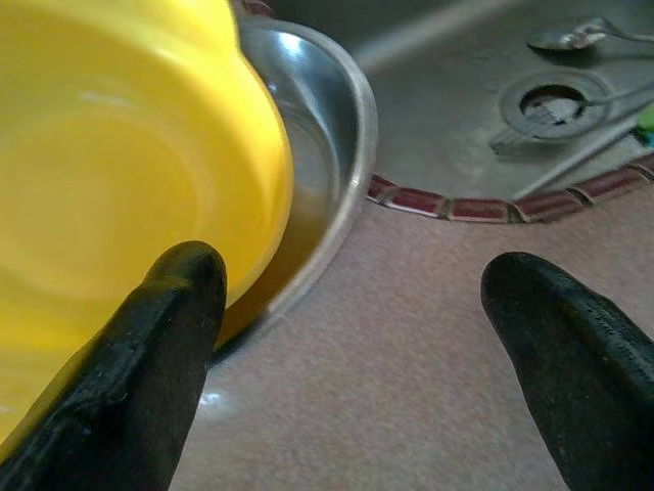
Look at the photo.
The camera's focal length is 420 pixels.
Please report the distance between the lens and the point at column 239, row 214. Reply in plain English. 5.3 inches, roughly.
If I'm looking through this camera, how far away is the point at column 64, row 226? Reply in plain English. About 5.2 inches from the camera.
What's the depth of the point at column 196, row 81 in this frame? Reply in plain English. Somewhere near 5.3 inches.
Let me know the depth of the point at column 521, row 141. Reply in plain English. 13.2 inches.
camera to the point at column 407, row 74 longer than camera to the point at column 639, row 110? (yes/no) Yes.
